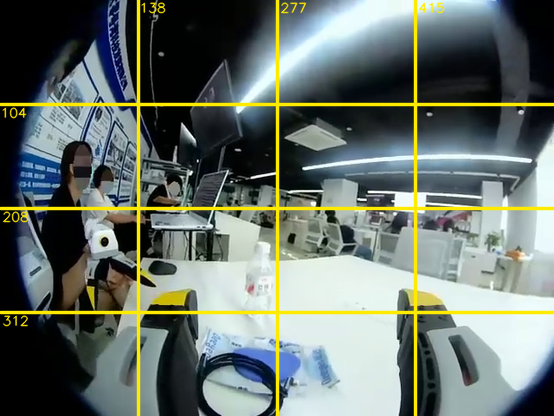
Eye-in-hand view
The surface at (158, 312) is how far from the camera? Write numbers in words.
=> six centimetres
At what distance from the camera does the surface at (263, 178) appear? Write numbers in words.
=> five hundred fifty-seven centimetres
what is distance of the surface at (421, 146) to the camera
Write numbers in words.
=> three hundred fifteen centimetres
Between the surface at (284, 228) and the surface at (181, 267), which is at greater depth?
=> the surface at (284, 228)
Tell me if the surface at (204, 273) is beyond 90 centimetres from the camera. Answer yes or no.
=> no
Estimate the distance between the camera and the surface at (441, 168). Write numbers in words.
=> three hundred seventy-eight centimetres
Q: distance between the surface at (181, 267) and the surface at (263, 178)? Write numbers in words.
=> five hundred twenty-one centimetres
